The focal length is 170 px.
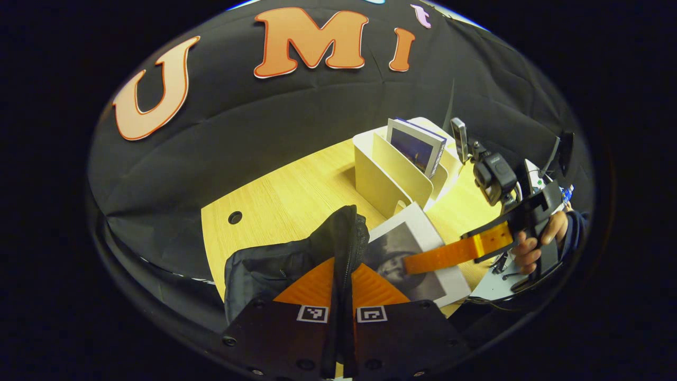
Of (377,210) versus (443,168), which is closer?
(443,168)

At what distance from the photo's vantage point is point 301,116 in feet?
1.643

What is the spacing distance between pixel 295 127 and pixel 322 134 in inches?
5.15

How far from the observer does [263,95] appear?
362mm

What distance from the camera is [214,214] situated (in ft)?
1.623

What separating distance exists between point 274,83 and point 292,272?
545 mm

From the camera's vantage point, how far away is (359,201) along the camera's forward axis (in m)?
0.517

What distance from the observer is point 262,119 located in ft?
1.393

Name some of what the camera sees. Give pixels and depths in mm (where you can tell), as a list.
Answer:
- cream bookshelf (386, 180): 378 mm
- wooden table (296, 196): 543 mm
- dark portrait cover (423, 233)
- black schoolbag (275, 265): 335 mm

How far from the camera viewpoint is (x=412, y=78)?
1.808ft

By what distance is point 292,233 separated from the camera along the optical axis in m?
0.449

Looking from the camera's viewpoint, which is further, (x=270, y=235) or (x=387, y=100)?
(x=387, y=100)

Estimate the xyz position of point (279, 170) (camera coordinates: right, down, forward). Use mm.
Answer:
(-227, -105, 629)

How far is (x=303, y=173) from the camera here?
0.613 metres

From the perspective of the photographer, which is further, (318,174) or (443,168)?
(318,174)

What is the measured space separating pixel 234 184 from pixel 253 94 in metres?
0.371

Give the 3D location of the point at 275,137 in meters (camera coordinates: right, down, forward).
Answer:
(-0.207, -0.216, 0.508)

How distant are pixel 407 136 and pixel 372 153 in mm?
136
